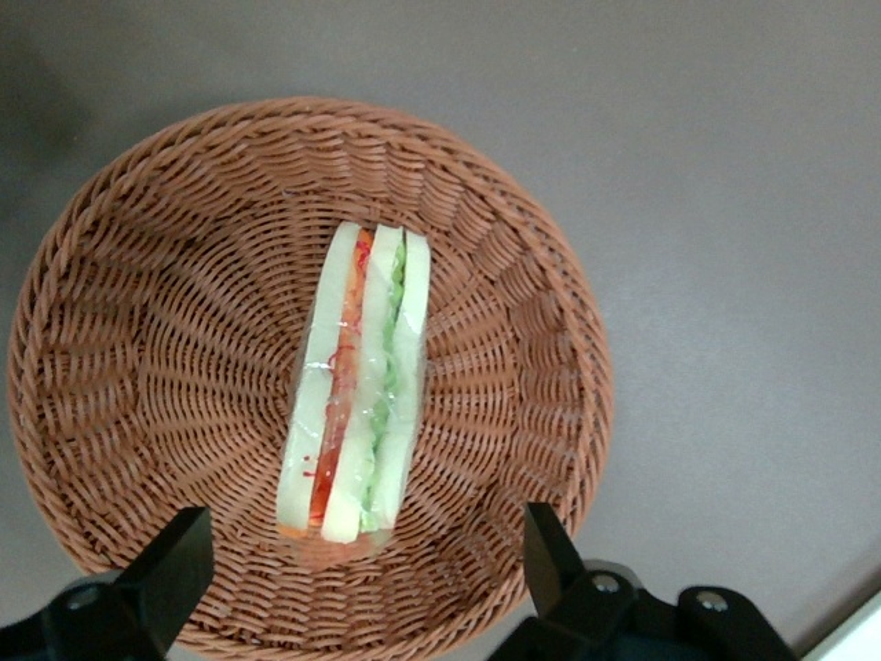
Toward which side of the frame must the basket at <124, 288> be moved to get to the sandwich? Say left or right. right
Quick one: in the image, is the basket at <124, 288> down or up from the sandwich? up
